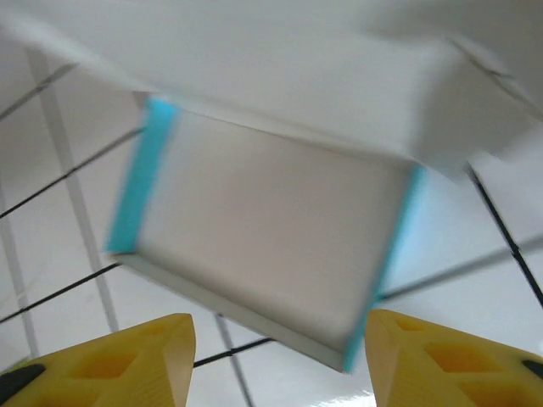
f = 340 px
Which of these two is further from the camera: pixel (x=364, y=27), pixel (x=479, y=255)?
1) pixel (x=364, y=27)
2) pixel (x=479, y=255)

1

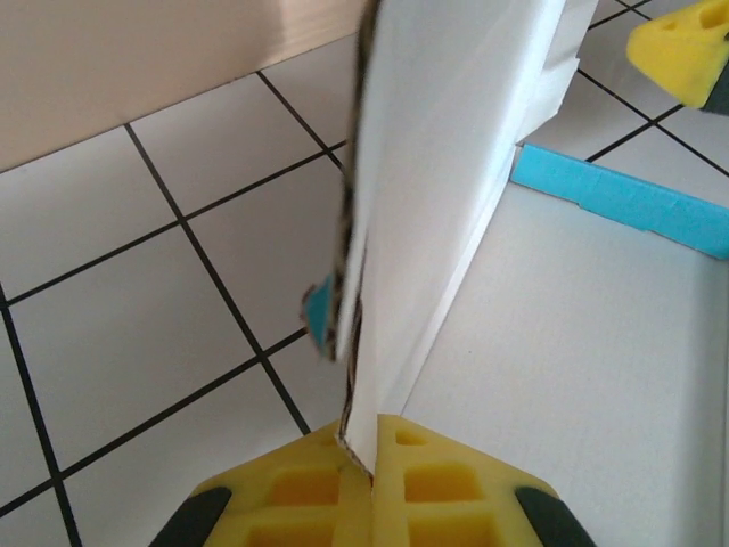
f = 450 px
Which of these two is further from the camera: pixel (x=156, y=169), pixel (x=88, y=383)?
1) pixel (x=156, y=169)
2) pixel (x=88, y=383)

1

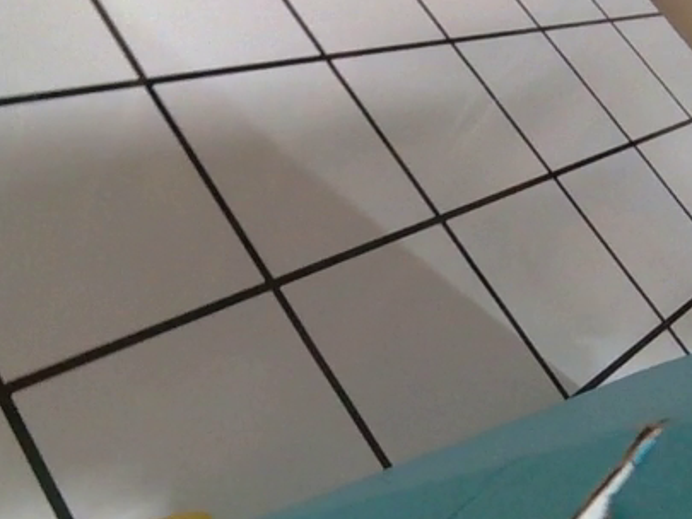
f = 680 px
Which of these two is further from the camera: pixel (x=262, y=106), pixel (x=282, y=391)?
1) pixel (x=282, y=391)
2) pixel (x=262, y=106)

2

